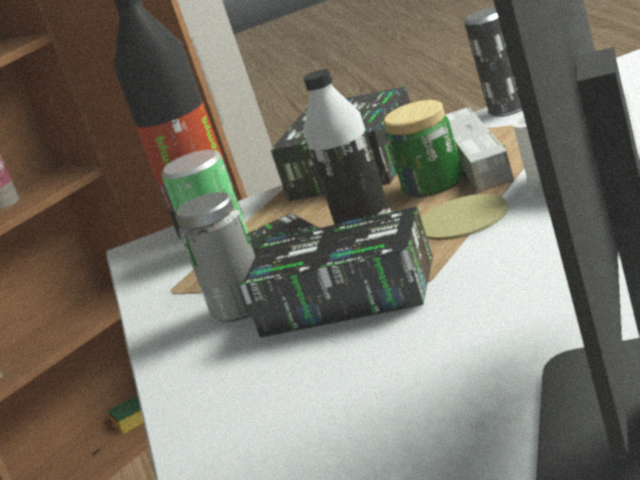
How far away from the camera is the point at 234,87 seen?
136.60 inches

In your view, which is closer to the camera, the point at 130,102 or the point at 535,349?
the point at 535,349

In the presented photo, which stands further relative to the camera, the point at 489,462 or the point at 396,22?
the point at 396,22

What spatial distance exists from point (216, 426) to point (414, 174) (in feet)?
1.50

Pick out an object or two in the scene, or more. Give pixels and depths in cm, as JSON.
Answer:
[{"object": "box", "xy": [339, 272], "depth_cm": 124.7}, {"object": "can", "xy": [492, 63], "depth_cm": 164.7}]

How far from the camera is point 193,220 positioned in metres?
1.31

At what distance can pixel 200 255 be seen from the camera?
52.01 inches

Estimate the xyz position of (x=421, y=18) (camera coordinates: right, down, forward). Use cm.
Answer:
(40.6, -88.6, 516.3)

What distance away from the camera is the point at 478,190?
57.64 inches

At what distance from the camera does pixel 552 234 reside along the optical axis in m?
1.31

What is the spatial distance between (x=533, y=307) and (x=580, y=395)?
18.6 cm

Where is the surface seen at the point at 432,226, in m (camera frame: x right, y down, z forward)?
(0.123, -0.015, 1.407)

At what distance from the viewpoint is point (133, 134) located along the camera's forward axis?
2.42 metres

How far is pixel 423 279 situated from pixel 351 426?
23.1 cm

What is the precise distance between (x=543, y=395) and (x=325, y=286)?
302 millimetres

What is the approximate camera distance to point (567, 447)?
94.6 centimetres

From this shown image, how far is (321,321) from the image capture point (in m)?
1.27

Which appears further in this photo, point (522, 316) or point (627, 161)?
point (522, 316)
